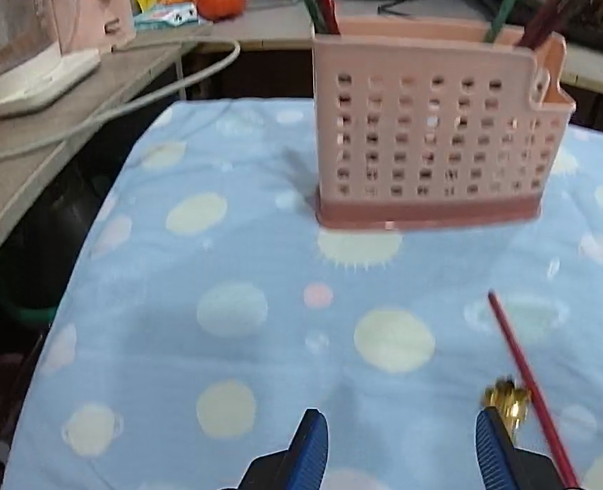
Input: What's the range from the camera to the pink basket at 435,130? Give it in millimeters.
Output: 268
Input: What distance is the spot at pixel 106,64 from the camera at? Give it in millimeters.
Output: 524
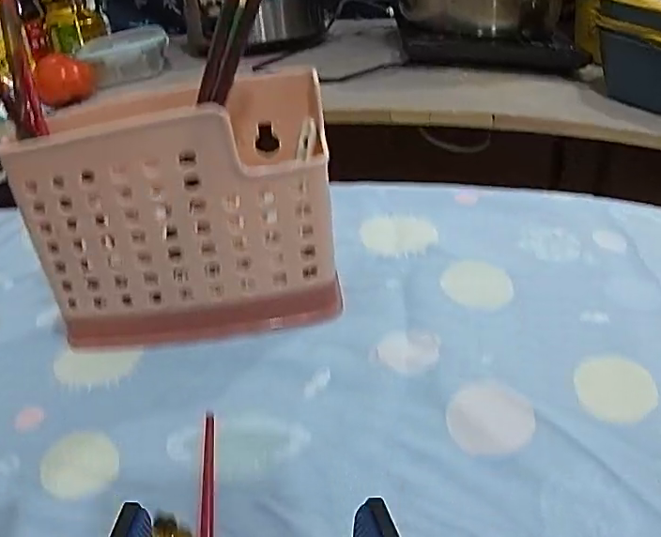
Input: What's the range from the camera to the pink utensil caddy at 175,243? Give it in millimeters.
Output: 327
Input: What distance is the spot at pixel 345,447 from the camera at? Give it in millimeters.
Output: 277
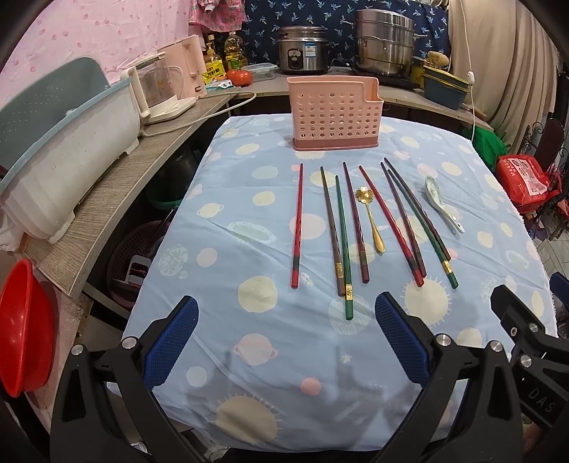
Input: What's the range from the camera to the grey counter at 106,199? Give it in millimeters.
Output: 297
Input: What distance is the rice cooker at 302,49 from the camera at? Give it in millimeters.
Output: 730
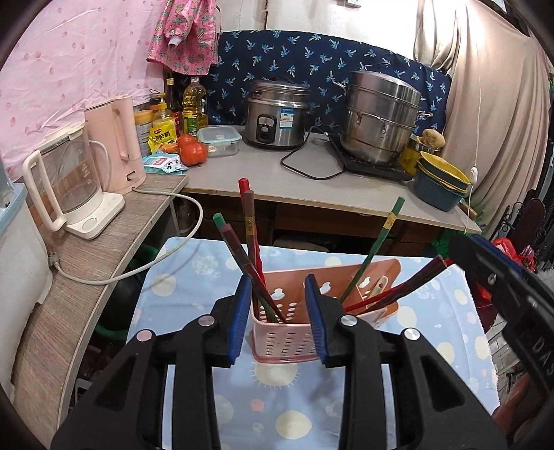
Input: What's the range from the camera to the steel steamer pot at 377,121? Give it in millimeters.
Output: 575
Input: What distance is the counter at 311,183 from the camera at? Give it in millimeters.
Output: 611
